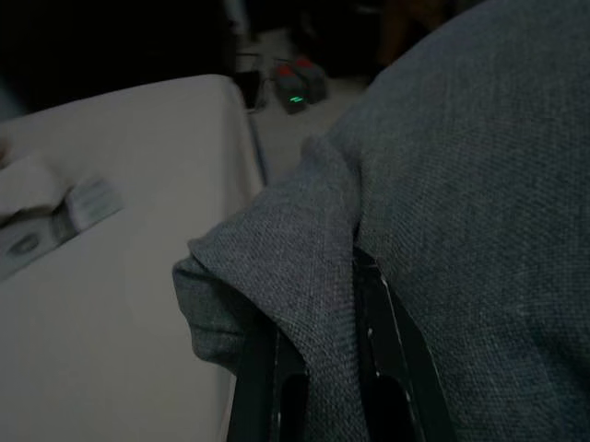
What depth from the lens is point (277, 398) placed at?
0.062m

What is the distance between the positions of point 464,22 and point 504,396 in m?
0.126

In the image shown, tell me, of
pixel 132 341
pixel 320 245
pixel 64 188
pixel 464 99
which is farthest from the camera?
pixel 64 188

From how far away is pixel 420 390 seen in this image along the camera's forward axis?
62mm

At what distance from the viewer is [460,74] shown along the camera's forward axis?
0.117m

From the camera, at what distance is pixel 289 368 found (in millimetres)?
66

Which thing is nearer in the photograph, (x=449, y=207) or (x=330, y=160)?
(x=449, y=207)

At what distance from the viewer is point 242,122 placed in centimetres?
80.5

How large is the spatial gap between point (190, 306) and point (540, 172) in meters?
0.091

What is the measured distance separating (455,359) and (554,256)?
2.9cm

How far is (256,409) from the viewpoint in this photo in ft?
0.199

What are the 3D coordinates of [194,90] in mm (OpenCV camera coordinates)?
(-237, -291, 838)

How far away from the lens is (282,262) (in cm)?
7.8

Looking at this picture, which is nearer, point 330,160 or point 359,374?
point 359,374

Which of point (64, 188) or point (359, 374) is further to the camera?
point (64, 188)

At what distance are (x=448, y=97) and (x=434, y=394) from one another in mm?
87

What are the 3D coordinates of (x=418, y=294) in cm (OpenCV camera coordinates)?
(2.8, 1.8, 8.9)

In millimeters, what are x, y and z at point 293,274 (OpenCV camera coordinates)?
(-1, 11, 76)

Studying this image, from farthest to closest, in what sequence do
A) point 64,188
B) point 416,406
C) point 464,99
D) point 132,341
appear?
1. point 64,188
2. point 132,341
3. point 464,99
4. point 416,406

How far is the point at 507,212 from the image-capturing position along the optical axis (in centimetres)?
8.4

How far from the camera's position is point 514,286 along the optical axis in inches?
3.00

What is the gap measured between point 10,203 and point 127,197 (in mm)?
178
